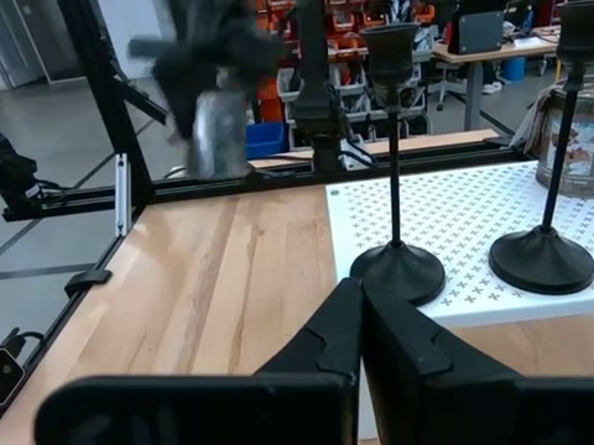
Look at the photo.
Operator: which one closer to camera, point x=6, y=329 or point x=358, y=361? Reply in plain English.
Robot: Point x=358, y=361, it seems.
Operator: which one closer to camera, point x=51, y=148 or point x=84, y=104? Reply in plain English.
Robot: Point x=51, y=148, it seems.
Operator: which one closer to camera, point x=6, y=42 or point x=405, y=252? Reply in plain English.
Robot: Point x=405, y=252, it seems.
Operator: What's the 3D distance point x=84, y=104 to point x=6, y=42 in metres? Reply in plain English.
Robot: They're about 1.28 metres apart.
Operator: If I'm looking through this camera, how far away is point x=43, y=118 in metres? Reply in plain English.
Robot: It's 4.99 metres away.
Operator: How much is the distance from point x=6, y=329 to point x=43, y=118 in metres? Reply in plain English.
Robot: Estimated: 3.97 metres.
